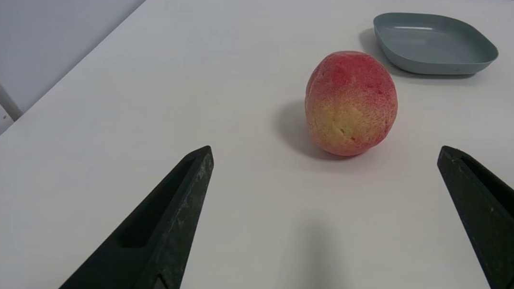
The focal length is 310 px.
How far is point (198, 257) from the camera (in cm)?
18.3
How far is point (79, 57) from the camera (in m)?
0.33
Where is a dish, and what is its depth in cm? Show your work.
Location: (434, 43)
Edge pixels: (377, 41), (497, 48)
Size in the image = √((497 - 377)² + (48 - 41)²) = 120 px
Real size ≈ 14.1 cm
Distance = focal length · real size / size in the image = 310 · 14.1 / 120 = 36.4 cm
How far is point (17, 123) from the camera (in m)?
0.26
